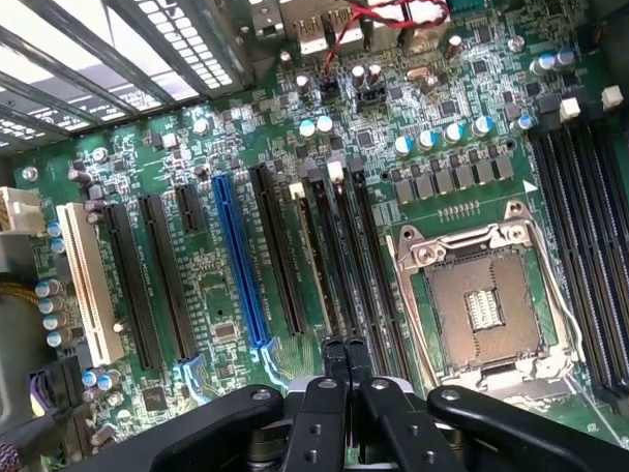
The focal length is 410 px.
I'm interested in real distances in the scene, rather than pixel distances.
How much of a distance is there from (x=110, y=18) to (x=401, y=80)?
139 millimetres

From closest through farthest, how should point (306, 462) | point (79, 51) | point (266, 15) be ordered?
point (306, 462), point (79, 51), point (266, 15)

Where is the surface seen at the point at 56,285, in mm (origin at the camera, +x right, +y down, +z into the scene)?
(-143, 27, 222)

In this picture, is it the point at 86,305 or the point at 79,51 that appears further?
the point at 86,305

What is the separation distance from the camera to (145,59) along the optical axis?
16.8cm

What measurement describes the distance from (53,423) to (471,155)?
229 mm

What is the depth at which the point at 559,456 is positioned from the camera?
0.254 feet

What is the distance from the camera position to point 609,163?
0.20m

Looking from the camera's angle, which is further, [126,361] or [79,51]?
[126,361]

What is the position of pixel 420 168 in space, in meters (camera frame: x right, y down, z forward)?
(0.055, -0.035, 0.213)

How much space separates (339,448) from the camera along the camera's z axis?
79mm

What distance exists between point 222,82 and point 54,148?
0.11 metres

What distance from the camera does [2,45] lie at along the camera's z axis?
0.14 m

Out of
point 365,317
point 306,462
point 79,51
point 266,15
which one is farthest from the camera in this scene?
point 365,317

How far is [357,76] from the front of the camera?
0.20 metres

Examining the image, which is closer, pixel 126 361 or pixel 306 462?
pixel 306 462

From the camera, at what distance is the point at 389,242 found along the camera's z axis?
21.4 cm

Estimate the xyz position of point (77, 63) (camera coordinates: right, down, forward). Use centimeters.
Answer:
(-9.3, -6.8, 15.8)

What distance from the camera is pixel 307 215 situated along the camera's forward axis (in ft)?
0.69

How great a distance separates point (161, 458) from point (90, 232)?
17.2 cm

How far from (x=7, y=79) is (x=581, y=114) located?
248 millimetres

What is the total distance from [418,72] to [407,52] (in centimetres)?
1.2

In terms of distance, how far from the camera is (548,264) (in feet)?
0.67
